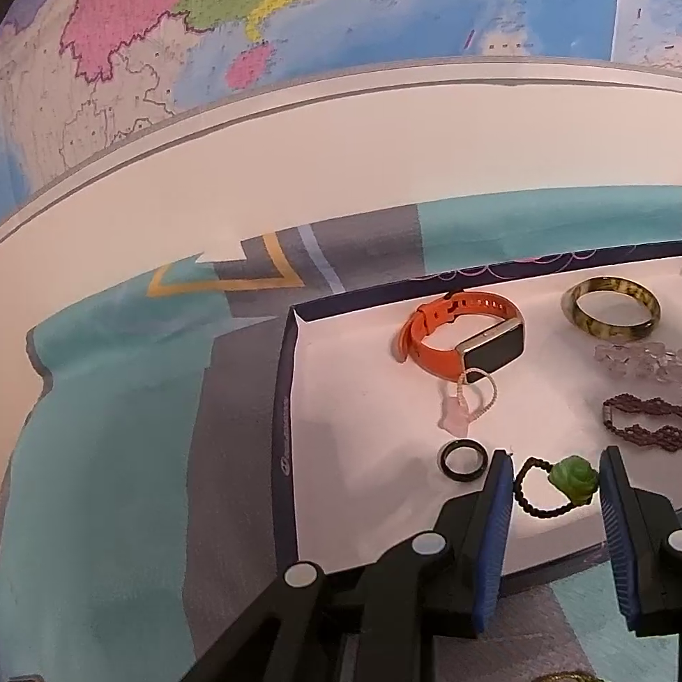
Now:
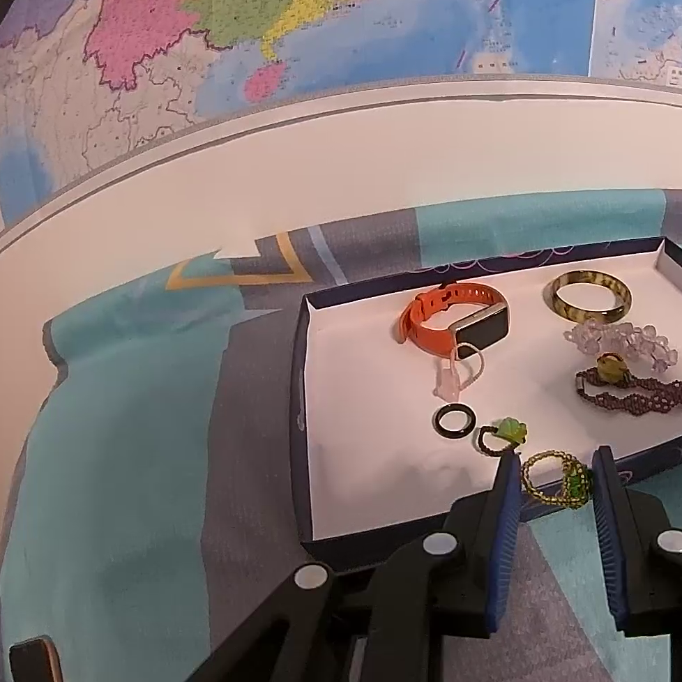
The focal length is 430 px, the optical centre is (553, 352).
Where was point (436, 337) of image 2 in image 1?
[441, 359]
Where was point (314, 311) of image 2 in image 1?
[303, 324]
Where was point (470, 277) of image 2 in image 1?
[479, 284]
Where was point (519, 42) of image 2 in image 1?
[534, 22]
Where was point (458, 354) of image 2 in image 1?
[466, 379]
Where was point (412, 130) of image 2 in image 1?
[414, 118]
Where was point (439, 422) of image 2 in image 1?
[445, 462]
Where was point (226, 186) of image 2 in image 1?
[209, 183]
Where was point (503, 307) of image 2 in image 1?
[518, 323]
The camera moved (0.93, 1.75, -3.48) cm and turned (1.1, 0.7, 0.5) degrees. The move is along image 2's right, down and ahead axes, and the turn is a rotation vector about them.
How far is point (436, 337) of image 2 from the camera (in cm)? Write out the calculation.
Same point in image 1: (441, 359)
Lens distortion: small
Without the rotation = (441, 359) rotated by (-1.1, -0.7, -0.5) degrees = (435, 368)
Disparity in y = 368 − 337 = 31 px
Pixels from centre = 368 − 352 = 16 px
Depth = (focal length × move down − pixels from centre × move ahead) / disparity = (430 × 1.75 − 16 × (-3.48)) / 31 = (752.5 − (-55.68)) / 31 = 808.18 / 31 = 26.1 cm
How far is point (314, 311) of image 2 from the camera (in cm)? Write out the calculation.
Same point in image 1: (303, 324)
Lens distortion: too large to triangulate
Estimated depth ≈ 26.6 cm
